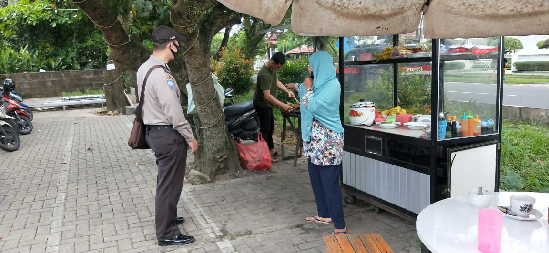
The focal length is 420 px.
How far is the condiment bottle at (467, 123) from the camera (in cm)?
399.8
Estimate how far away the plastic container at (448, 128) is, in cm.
384.2
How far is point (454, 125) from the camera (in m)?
3.873
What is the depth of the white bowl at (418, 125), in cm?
422.7
